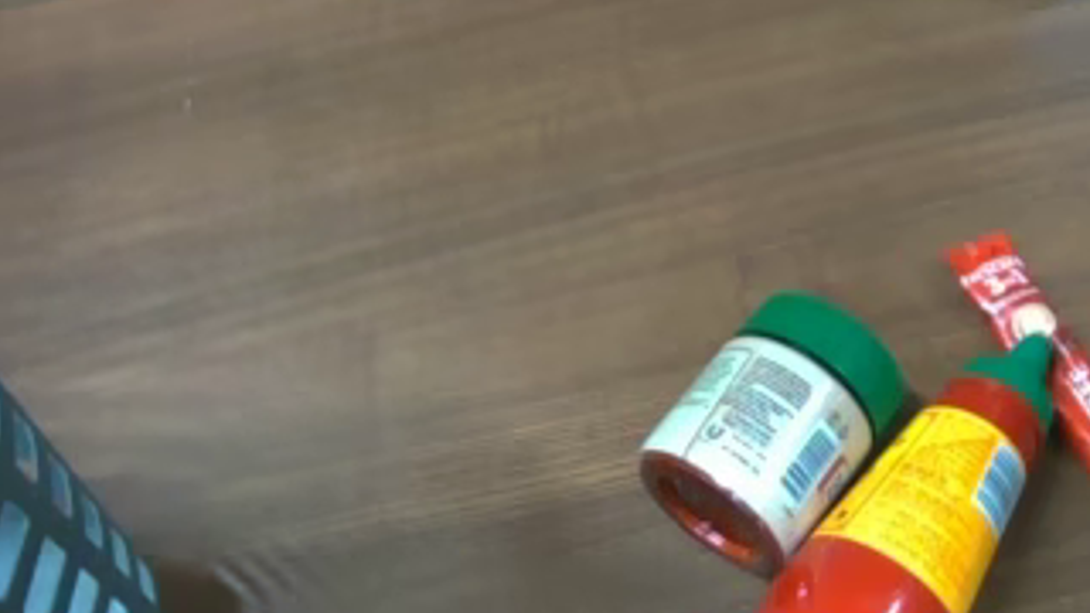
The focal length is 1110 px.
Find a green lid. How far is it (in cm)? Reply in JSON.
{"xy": [795, 318], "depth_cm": 39.8}
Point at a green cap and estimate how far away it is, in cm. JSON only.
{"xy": [1023, 366], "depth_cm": 42.5}
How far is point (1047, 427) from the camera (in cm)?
41.6
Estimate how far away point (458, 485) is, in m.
0.44
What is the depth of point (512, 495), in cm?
44.0
